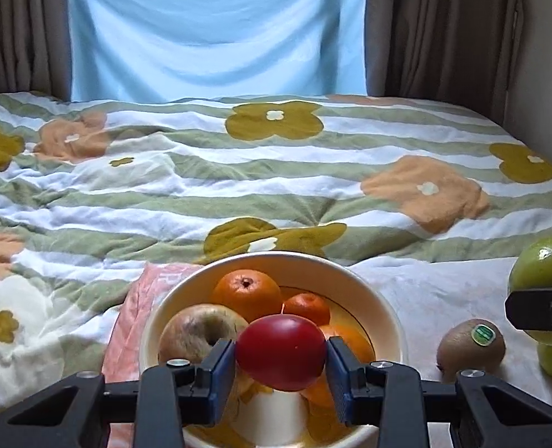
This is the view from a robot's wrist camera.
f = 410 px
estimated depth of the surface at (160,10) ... 133 cm
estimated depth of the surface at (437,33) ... 130 cm
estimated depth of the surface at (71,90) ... 143 cm
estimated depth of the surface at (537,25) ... 109 cm
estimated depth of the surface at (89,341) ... 54 cm
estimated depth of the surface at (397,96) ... 135 cm
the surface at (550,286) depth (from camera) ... 16 cm
